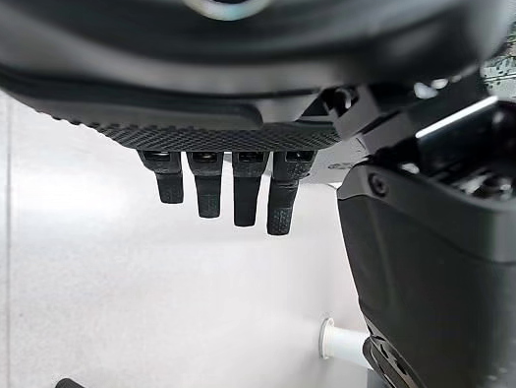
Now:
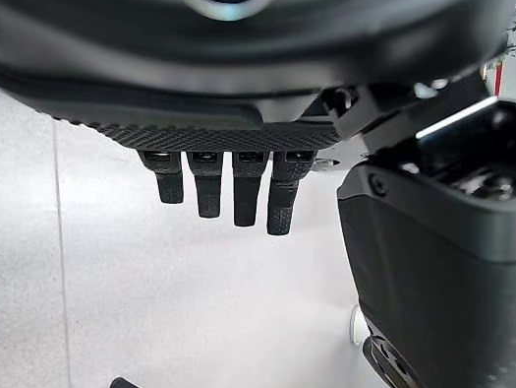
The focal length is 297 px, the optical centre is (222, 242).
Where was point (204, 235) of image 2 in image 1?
[170, 235]
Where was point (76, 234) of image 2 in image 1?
[26, 221]
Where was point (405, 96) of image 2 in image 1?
on the gripper
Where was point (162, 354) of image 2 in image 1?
[117, 355]
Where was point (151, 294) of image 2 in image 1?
[108, 292]
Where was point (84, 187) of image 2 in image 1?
[39, 173]
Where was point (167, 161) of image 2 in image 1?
on the gripper
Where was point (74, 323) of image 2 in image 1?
[17, 316]
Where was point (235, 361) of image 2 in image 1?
[197, 369]
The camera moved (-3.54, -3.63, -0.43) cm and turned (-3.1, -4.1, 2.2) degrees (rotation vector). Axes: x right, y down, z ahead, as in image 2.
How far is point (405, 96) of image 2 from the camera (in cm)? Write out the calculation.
In image 1: it moves with the camera, so can't triangulate
Depth ≈ 5.0 cm
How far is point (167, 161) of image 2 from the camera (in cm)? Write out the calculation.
In image 1: it moves with the camera, so can't triangulate
Depth ≈ 13.7 cm
